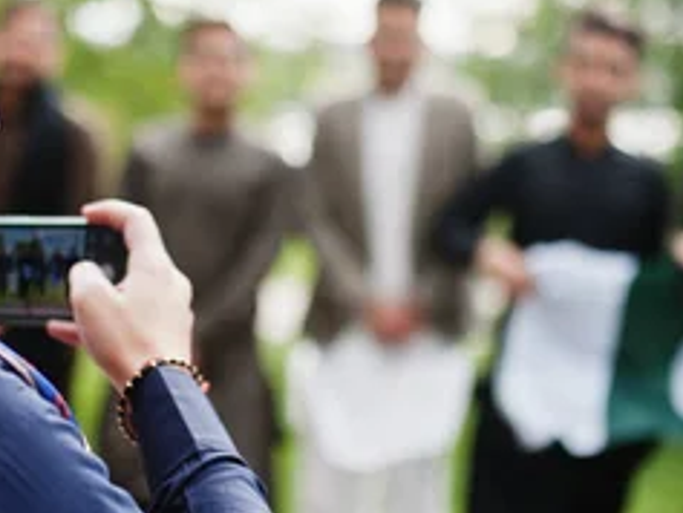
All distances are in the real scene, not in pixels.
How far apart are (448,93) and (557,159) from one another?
0.72 m

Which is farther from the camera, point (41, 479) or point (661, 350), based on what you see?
point (661, 350)

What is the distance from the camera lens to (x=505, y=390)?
5096mm

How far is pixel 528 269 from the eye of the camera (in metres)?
5.11

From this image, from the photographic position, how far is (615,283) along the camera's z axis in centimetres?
498

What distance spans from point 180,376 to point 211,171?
446cm

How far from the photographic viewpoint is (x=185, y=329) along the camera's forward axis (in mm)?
1404

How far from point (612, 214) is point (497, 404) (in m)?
0.84

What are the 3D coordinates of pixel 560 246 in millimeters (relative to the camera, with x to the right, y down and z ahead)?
(825, -38, 5098)

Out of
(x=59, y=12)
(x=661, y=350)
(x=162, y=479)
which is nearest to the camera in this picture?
(x=162, y=479)

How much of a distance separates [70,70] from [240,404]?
7180 millimetres

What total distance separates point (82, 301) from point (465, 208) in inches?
159

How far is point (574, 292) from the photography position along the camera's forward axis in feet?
16.5

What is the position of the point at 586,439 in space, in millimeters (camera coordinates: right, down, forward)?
(898, 671, 4972)

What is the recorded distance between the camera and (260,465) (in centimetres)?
588

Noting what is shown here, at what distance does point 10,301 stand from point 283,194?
413cm

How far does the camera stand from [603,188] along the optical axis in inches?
200

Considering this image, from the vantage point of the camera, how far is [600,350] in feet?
16.4

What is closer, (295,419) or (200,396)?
(200,396)

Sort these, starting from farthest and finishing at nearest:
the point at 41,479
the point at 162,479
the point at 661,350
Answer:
1. the point at 661,350
2. the point at 162,479
3. the point at 41,479

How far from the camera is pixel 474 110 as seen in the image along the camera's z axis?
5.64m

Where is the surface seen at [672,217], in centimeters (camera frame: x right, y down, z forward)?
(127, -15, 517)
